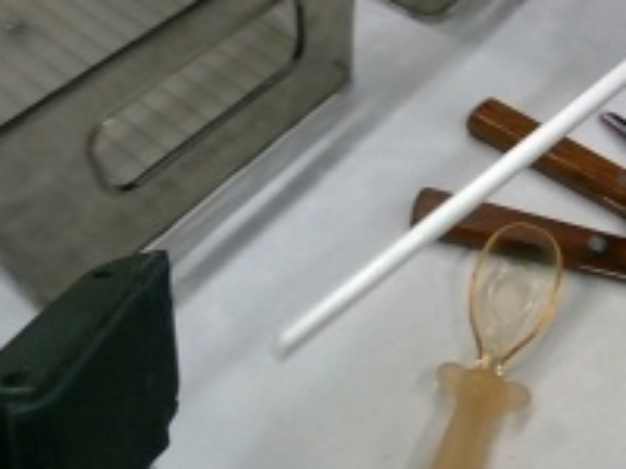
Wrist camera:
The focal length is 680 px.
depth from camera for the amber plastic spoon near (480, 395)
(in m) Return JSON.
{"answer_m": 0.19}

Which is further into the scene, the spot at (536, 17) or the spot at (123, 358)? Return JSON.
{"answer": "spot at (536, 17)"}

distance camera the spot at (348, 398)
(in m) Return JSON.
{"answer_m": 0.20}

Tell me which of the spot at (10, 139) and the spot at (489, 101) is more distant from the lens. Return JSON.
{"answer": "spot at (489, 101)"}

